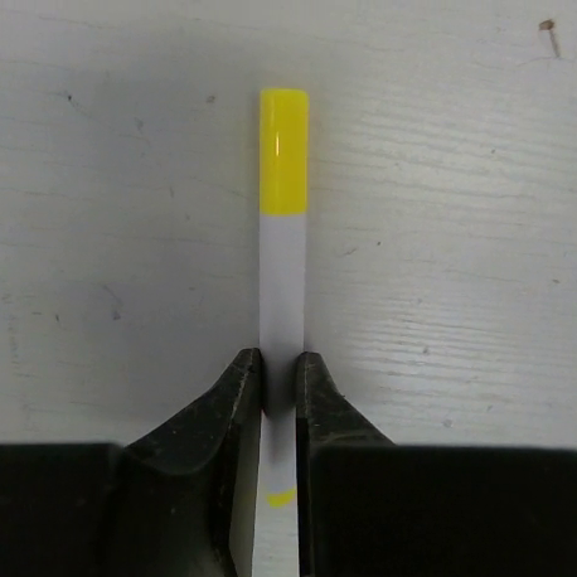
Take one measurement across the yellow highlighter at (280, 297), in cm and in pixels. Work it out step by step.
Actual size ≈ 1.3 cm
Endpoints: (260, 297), (304, 298)
Apparent size = √((304 − 260)² + (298 − 297)²) = 44 px
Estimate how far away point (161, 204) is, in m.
0.138
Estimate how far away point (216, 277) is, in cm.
14.4
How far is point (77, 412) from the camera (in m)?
0.157
